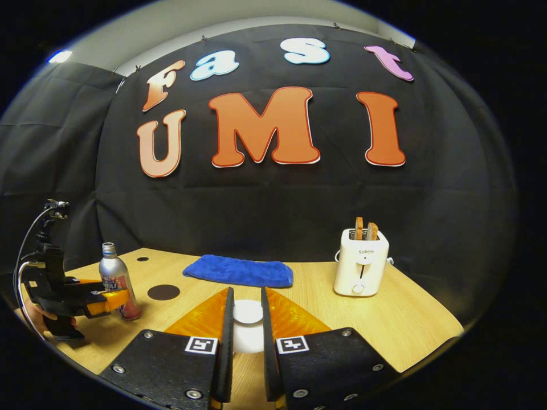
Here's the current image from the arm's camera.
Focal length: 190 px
**Check whether the distance from the camera to the spot at pixel (x=227, y=217) exceeds 30 centimeters.
Options: No | Yes**
Yes

**how far away is the spot at pixel (x=298, y=169) from the camera in this shot
Options: 267.3 centimeters | 126.3 centimeters | 59.7 centimeters**
59.7 centimeters

**depth check: the spot at pixel (x=213, y=143) beyond the spot at pixel (x=348, y=150)?
Options: Yes | No**
Yes

**how much farther is the spot at pixel (x=186, y=208) compared to the spot at pixel (x=221, y=105)
Options: 17.2 centimeters | 30.2 centimeters | 9.8 centimeters | 53.1 centimeters**
9.8 centimeters

**Where along the depth axis is the spot at pixel (x=234, y=122), counting from the camera?
Options: 291.8 centimeters | 640.5 centimeters | 60.6 centimeters | 133.0 centimeters**
60.6 centimeters

